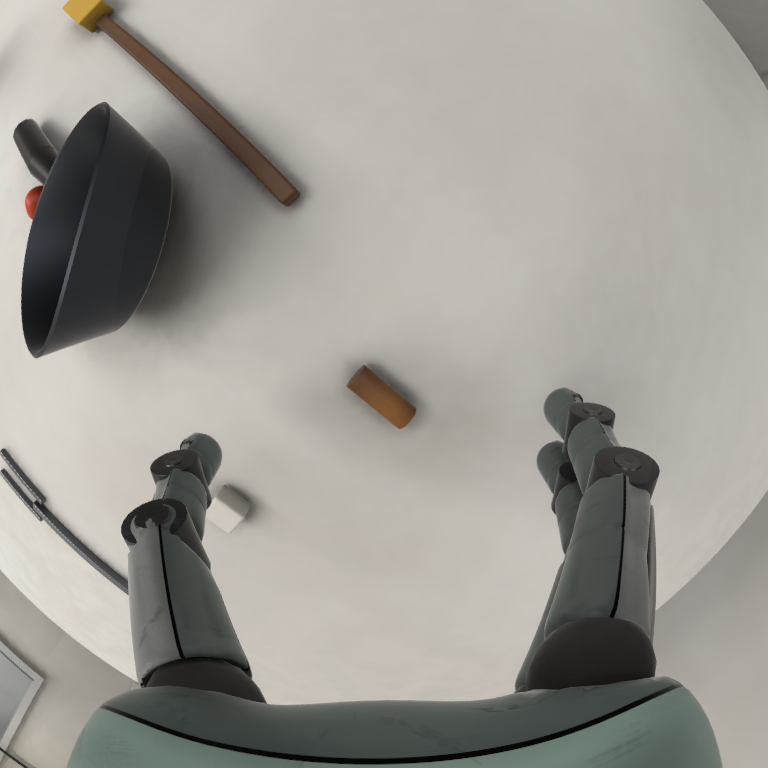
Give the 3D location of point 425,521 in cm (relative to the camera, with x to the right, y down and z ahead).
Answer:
(2.6, 8.6, 20.5)

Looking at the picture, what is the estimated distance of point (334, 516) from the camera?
203 mm

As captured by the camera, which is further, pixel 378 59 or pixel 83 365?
pixel 83 365

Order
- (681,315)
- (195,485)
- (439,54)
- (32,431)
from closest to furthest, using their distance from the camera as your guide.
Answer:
(195,485)
(439,54)
(681,315)
(32,431)

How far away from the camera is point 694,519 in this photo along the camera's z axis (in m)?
0.223

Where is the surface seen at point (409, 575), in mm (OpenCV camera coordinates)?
(18, 137, 221)

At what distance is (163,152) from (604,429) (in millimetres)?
239

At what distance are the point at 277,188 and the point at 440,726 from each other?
0.177 metres

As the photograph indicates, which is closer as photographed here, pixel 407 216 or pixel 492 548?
pixel 407 216

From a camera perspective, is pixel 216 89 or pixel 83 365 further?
pixel 83 365

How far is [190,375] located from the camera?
0.174 meters

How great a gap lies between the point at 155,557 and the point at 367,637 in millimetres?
271

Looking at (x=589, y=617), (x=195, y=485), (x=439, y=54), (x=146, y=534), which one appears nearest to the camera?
(x=589, y=617)

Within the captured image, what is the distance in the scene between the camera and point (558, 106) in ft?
0.422

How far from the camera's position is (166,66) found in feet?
0.351

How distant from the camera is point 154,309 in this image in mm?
162

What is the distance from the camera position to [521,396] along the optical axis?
0.180 metres

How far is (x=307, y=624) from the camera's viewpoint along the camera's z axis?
9.57 inches

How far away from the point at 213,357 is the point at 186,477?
0.094 m

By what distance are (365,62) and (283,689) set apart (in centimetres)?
58.3

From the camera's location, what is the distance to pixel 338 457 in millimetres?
190

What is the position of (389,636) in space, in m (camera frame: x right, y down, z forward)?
(0.005, 0.222, 0.249)

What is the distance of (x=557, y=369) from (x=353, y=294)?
0.383ft
